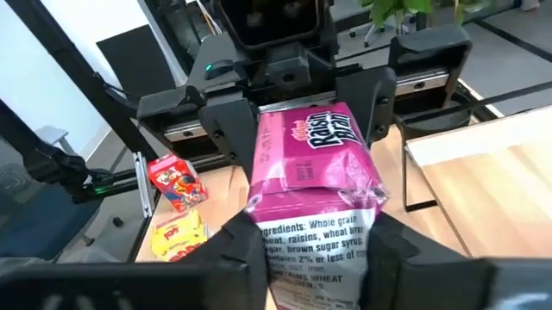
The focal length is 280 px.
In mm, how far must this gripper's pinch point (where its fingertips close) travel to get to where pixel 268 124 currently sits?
36

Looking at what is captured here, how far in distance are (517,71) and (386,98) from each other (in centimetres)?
245.0

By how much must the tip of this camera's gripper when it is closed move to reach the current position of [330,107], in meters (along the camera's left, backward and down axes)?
(-0.011, -0.011, -0.039)

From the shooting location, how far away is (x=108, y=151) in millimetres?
2937

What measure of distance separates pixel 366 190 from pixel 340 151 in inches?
0.64

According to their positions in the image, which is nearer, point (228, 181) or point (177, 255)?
point (177, 255)

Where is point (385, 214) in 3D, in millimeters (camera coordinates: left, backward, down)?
(-31, -84, 18)

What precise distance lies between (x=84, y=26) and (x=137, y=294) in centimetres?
384.8

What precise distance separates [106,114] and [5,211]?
1.417 meters

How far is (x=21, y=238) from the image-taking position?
4.103 feet

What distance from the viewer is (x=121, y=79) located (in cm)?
329.1

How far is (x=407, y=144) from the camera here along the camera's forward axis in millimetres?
367

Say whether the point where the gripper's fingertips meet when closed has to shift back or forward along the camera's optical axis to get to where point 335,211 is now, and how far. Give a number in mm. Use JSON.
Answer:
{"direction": "back", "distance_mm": 32}

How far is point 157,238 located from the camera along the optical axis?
40.6 centimetres

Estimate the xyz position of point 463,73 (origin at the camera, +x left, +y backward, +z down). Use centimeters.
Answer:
(-137.0, -208.8, -61.6)

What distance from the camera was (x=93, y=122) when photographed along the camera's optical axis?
3.004 metres

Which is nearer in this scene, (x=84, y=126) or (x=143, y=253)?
(x=143, y=253)

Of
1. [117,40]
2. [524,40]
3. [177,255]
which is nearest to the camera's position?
[177,255]

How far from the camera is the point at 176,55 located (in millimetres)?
3479

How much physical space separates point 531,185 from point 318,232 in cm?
30.9

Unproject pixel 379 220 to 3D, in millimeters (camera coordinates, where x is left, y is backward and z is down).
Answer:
(-28, -79, 18)

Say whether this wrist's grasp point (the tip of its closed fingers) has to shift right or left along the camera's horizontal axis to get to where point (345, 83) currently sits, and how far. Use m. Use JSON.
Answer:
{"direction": "right", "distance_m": 0.022}

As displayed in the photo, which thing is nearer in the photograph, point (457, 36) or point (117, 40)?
point (457, 36)

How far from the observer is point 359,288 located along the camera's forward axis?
0.259 ft

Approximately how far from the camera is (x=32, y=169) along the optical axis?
671 mm

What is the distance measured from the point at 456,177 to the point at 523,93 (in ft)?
0.454

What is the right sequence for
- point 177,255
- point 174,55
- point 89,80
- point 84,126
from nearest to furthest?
point 177,255 → point 89,80 → point 84,126 → point 174,55
